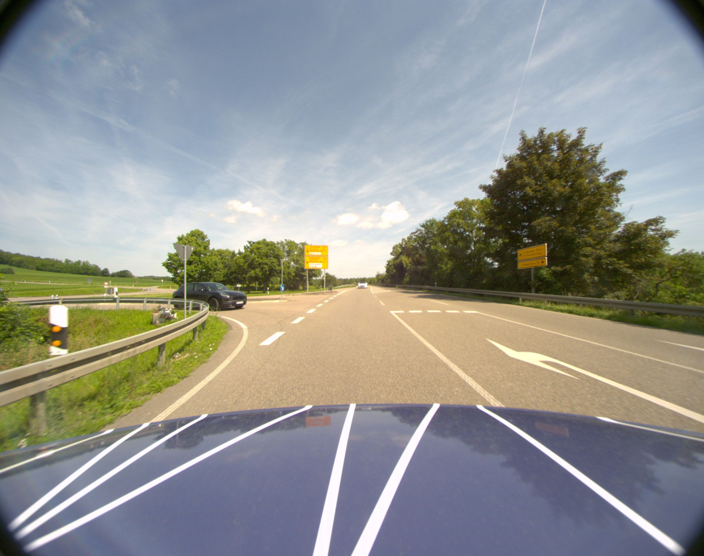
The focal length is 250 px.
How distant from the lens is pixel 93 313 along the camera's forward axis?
44.0 feet

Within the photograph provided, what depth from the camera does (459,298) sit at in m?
21.2

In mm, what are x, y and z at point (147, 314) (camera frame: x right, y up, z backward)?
(-10433, -1698, -12500)

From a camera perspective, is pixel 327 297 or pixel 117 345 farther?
pixel 327 297

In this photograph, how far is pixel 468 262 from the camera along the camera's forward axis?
26.5m

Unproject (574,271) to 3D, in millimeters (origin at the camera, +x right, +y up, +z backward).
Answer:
(12228, 497, -13693)

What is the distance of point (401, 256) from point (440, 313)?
172 ft

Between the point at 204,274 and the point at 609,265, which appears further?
the point at 204,274

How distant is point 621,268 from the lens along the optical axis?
12809mm

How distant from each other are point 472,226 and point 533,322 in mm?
17640

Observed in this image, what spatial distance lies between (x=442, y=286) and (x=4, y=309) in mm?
34023

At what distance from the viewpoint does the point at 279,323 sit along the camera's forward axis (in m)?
9.80

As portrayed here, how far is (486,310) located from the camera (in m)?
12.5

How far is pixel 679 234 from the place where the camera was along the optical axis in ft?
42.1

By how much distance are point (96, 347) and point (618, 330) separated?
1562 cm

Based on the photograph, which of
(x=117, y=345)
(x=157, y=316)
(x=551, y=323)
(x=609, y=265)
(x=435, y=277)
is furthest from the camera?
(x=435, y=277)

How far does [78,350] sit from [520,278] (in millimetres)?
21710

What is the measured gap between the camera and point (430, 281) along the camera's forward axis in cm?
3903

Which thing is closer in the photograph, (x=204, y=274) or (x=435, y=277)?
(x=435, y=277)

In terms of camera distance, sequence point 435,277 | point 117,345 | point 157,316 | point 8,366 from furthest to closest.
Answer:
point 435,277, point 157,316, point 117,345, point 8,366

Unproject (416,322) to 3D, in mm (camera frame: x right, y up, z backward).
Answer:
(2353, -1549, -9235)

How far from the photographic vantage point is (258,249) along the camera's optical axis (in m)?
45.8

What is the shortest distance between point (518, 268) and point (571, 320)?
8.49 meters
